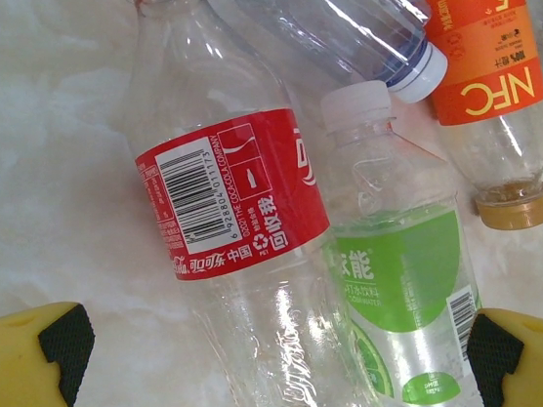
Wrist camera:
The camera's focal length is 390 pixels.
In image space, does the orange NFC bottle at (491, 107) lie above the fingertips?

yes

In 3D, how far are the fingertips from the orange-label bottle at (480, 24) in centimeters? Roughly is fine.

approximately 19 cm

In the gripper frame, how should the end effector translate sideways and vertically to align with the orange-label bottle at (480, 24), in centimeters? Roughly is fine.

10 cm right / 6 cm up

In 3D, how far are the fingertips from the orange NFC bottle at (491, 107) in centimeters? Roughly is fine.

approximately 18 cm

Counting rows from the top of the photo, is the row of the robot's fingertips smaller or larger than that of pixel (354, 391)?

smaller

